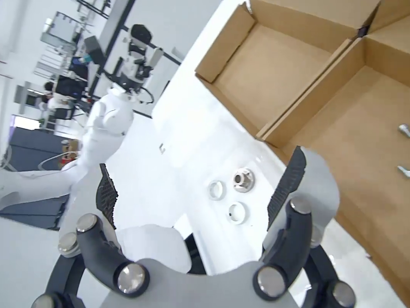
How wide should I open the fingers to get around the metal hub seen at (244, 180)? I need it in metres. 0.048 m
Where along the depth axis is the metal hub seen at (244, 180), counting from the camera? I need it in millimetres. 397 mm
